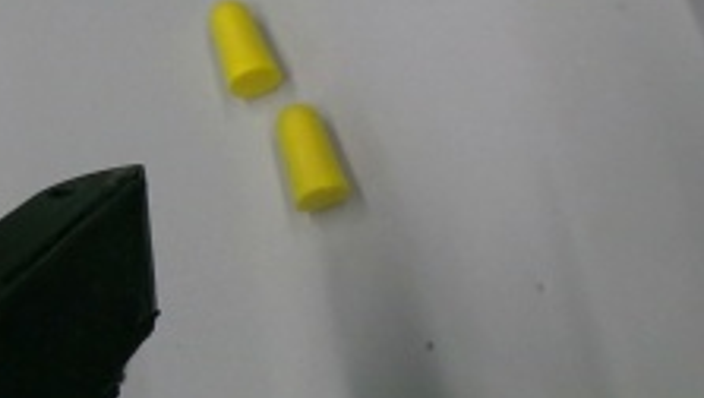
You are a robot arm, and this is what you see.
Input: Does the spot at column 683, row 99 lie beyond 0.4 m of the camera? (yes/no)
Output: no
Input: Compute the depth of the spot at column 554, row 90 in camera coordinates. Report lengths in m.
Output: 0.161
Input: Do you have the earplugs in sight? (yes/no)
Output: yes
